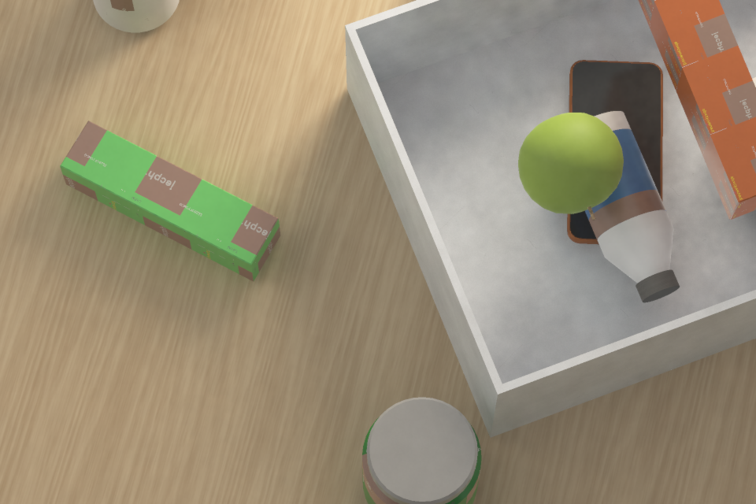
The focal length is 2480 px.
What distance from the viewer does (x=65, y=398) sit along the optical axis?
1.85 m

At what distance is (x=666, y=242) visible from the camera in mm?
1836

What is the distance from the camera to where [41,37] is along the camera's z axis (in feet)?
6.39

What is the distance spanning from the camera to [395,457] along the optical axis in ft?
5.71

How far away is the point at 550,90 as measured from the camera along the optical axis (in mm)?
1929

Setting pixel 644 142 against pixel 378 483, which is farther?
pixel 644 142

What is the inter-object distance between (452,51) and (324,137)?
12.0cm

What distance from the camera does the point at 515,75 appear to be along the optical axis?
76.11 inches

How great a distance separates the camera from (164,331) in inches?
73.59

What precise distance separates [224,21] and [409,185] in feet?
0.83

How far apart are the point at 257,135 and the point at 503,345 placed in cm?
25.3

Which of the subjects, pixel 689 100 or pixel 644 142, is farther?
pixel 644 142

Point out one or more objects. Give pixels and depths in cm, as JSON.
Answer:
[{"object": "box", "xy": [171, 201], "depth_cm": 185.9}]

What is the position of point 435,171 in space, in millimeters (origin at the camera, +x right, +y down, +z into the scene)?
(44, -62, 1907)

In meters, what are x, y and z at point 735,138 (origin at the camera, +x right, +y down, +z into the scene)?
(0.252, -0.080, 1.748)

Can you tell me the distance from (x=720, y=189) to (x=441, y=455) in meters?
0.29

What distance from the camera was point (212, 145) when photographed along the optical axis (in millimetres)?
1917
